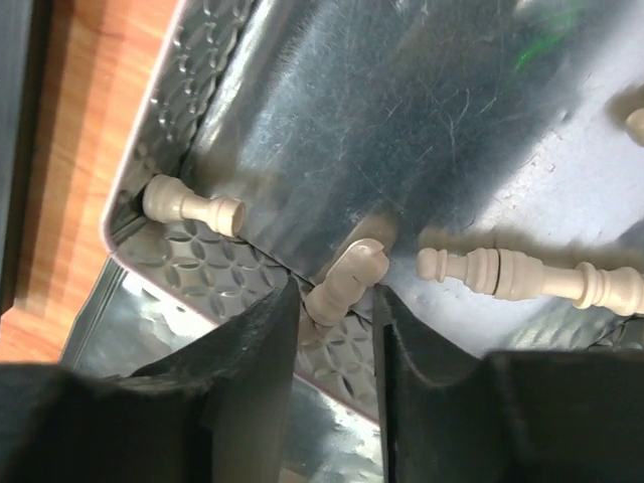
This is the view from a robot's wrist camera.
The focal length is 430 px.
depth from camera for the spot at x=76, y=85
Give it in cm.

approx. 16.8 cm

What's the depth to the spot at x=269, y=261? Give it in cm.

approx. 17.8 cm

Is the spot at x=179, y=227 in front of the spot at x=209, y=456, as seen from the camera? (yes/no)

no

